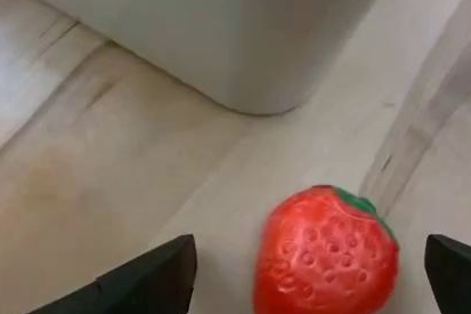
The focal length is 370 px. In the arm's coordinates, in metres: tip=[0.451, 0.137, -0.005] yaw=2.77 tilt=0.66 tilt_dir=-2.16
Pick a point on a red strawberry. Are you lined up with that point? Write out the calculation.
Red strawberry: pixel (324, 259)
Spot straight below the gripper: (313, 248)
Error right in the picture ≈ 0.000 m
Error up in the picture ≈ -0.004 m
Picture right, in the arm's axes = (cos(yaw), sin(yaw)) = (cos(2.77), sin(2.77)) = (-0.932, 0.363)
Picture up, in the arm's axes = (-sin(yaw), cos(yaw)) = (-0.363, -0.932)
Move = error right * picture right + error up * picture up = 0.000 * (-0.932, 0.363) + (-0.004) * (-0.363, -0.932) = (0.001, 0.004) m
Goal = tip + move = (0.451, 0.137) + (0.001, 0.004) = (0.452, 0.141) m
Distance to move = sqrt(0.001^2 + 0.004^2) = 0.004 m
Lined up (within 0.02 m)? 0.004 < 0.02, so yes
